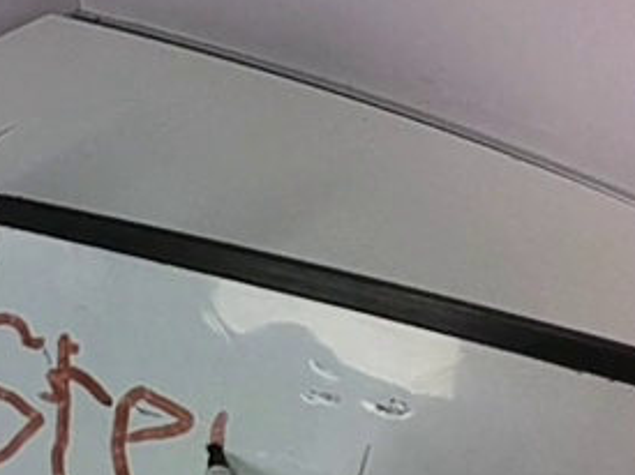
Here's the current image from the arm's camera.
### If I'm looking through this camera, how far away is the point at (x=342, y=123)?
58.0 cm.

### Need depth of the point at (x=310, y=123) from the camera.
57.9 cm.

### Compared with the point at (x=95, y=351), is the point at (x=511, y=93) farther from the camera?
Yes.

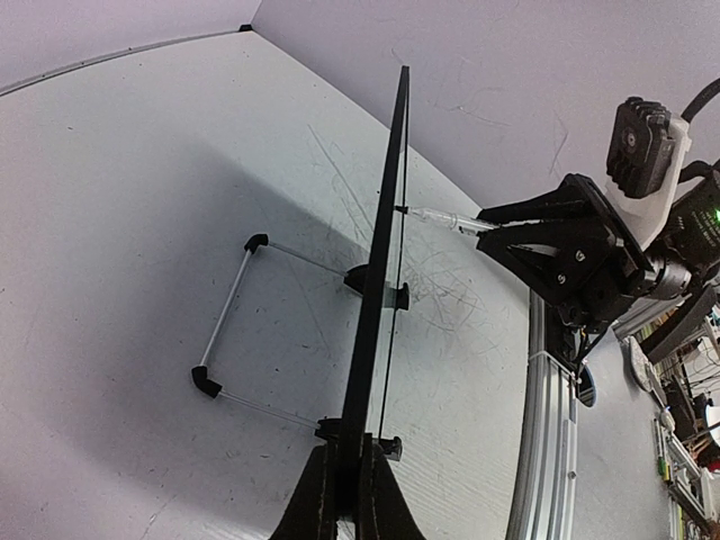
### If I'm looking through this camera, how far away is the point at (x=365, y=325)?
10.3 cm.

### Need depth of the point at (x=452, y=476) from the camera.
31.6 cm.

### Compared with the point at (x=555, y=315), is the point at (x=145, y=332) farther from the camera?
No.

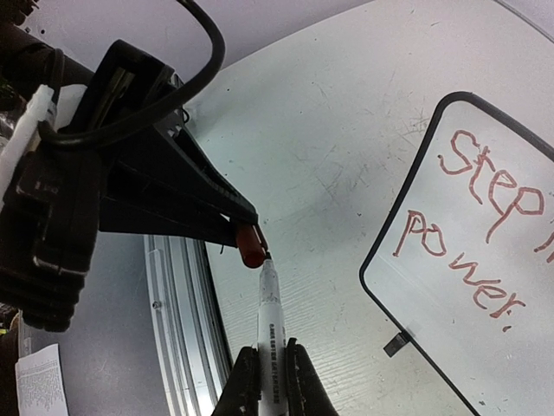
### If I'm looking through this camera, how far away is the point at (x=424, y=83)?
38.0 cm.

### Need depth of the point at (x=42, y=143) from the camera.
6.2 cm.

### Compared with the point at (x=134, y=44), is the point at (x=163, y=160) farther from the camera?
No.

